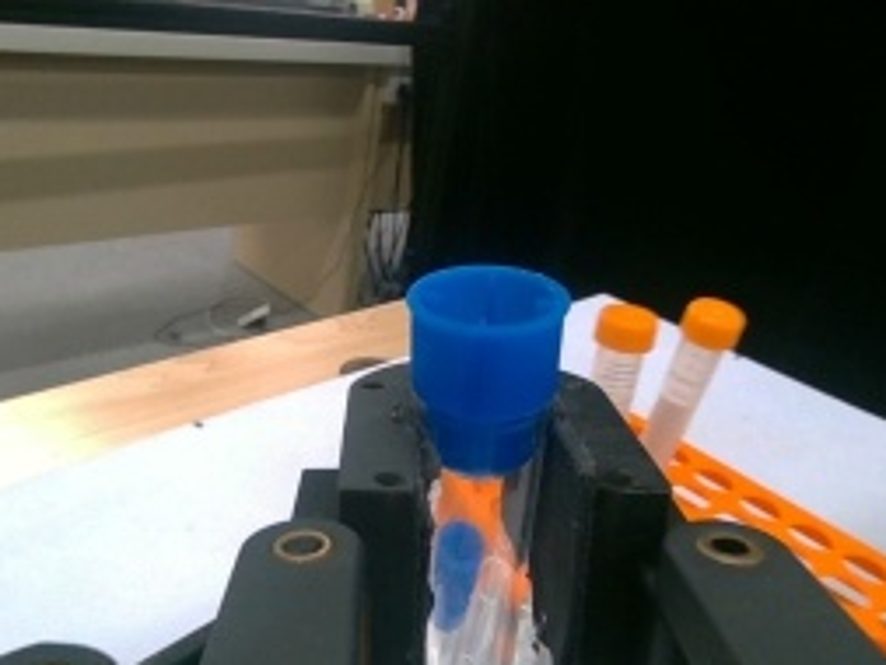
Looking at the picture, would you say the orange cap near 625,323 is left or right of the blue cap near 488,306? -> Right.
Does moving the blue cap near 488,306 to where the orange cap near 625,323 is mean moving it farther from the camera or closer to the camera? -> Farther.
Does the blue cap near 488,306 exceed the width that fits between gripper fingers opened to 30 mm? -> No.
